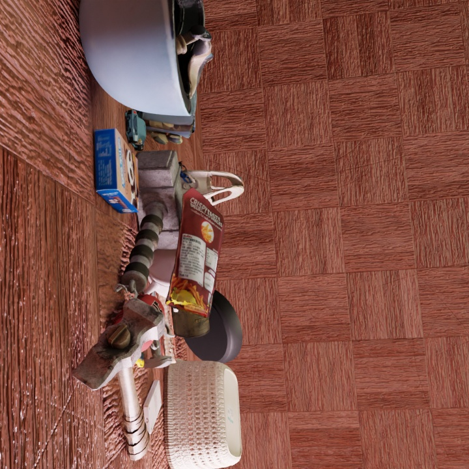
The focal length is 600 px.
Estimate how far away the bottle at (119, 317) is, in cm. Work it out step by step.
Opposite edges: (122, 309), (164, 350)
True span across the view ≈ 8.3 cm
Span in the image = √((164 − 122)² + (350 − 309)²) = 59 px
Distance from the camera = focal length × true span ÷ span in the image = 600 × 8.3 ÷ 59 = 84.4 cm
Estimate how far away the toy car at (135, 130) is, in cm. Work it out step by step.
Opposite edges: (135, 110), (137, 150)
True span across the view ≈ 7.3 cm
Span in the image = √((137 − 135)² + (150 − 110)²) = 40 px
Distance from the camera = focal length × true span ÷ span in the image = 600 × 7.3 ÷ 40 = 109.5 cm
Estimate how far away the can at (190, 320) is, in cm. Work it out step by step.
Opposite edges: (172, 322), (209, 322)
True span across the view ≈ 9.1 cm
Span in the image = 209 − 172 = 37 px
Distance from the camera = focal length × true span ÷ span in the image = 600 × 9.1 ÷ 37 = 147.6 cm
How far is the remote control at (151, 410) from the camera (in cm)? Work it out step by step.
Opposite edges: (160, 382), (146, 428)
True span across the view ≈ 8.6 cm
Span in the image = √((160 − 146)² + (428 − 382)²) = 48 px
Distance from the camera = focal length × true span ÷ span in the image = 600 × 8.6 ÷ 48 = 107.5 cm
